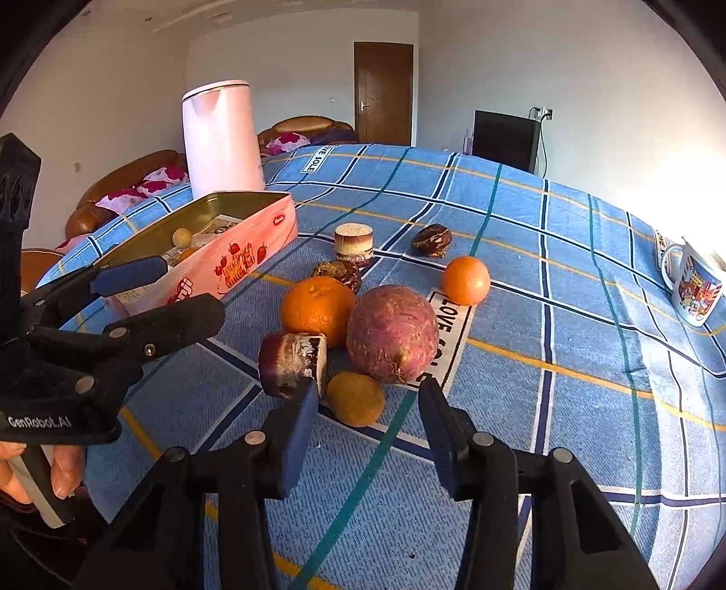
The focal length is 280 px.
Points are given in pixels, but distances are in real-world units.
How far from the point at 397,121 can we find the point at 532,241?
4.362 m

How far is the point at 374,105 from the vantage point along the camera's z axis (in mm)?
3355

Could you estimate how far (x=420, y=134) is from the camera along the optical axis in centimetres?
348.8

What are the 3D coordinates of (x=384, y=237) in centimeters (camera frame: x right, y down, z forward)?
(1.9, -7.7, 27.7)

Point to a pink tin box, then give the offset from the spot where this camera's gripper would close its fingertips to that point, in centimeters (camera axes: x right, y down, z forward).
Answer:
[236,259], offset (-11.0, -8.1, 8.4)

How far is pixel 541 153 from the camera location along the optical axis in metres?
1.219

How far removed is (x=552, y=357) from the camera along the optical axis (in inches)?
6.12

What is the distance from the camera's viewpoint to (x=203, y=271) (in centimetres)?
18.3

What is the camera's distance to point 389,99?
130.04 inches

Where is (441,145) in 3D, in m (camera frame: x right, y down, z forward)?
(0.903, -2.018, 2.846)

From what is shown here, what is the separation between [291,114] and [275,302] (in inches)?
170.07

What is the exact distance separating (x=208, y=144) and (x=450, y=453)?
0.480 metres

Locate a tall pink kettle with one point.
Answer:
(223,136)

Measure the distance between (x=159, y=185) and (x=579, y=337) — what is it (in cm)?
297.7

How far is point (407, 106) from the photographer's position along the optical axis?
339.8 cm

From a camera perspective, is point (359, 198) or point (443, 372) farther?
point (359, 198)

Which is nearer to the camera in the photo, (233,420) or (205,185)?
(233,420)

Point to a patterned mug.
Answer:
[692,284]

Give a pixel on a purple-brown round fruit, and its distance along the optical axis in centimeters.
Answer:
(393, 334), 12.1 centimeters

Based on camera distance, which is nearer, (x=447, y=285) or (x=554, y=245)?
(x=447, y=285)

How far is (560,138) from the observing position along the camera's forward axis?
1.038m

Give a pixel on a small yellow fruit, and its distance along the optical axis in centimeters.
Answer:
(355, 398), 12.1 centimeters
